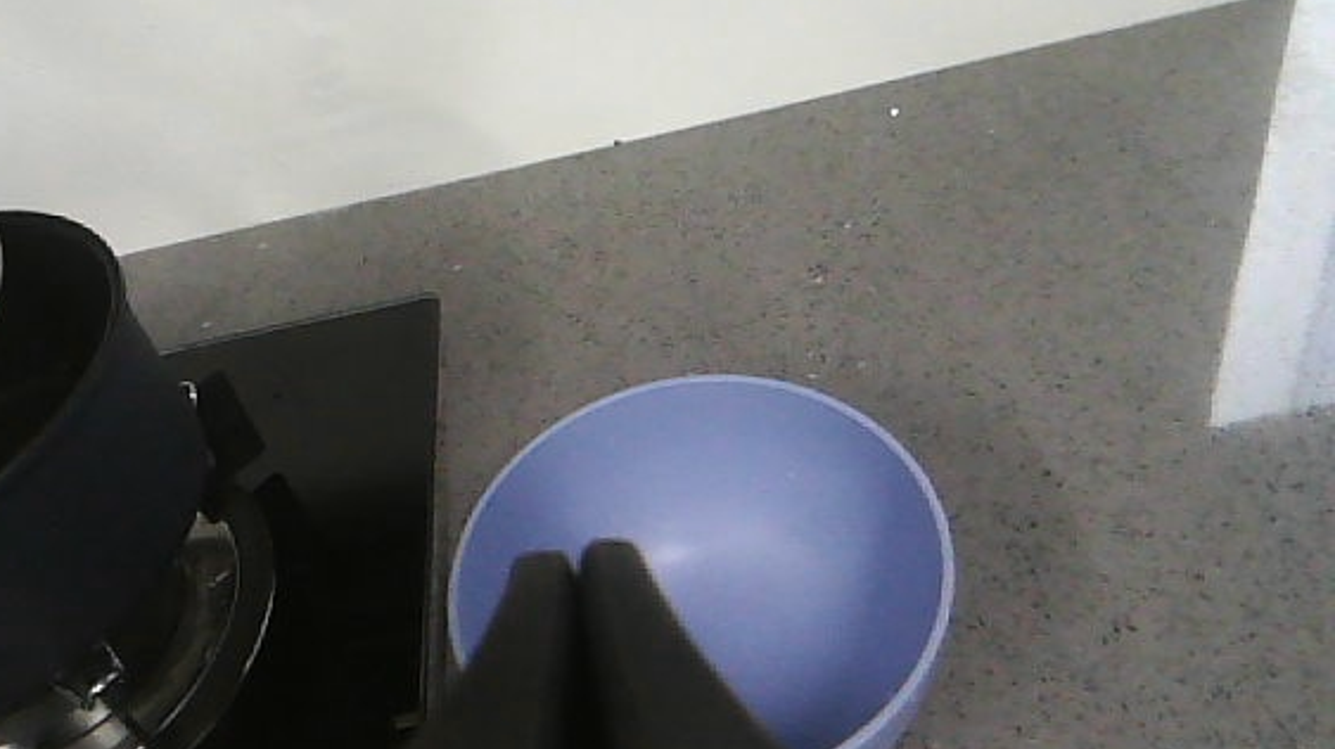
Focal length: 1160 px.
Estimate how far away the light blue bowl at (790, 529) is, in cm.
36.5
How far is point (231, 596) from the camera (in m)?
0.45
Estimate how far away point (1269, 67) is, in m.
0.57
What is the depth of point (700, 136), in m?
0.63
